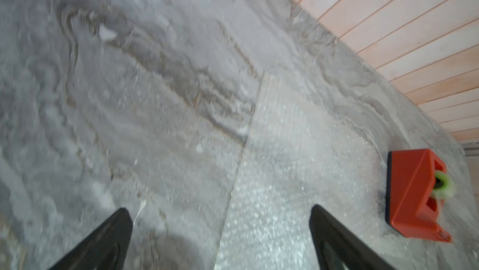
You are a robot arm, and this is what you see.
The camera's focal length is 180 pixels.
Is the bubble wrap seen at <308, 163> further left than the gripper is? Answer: No
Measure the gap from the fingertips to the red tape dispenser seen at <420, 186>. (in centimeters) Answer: 43.4
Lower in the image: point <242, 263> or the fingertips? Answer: Point <242, 263>
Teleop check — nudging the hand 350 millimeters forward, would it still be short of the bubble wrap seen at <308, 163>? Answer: No
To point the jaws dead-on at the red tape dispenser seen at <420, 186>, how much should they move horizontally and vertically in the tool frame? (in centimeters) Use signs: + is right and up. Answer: [36.2, -16.9]
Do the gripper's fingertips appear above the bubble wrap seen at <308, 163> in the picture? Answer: No
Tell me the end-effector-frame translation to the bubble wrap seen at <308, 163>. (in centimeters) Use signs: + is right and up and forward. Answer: [14.7, -11.9, 17.1]
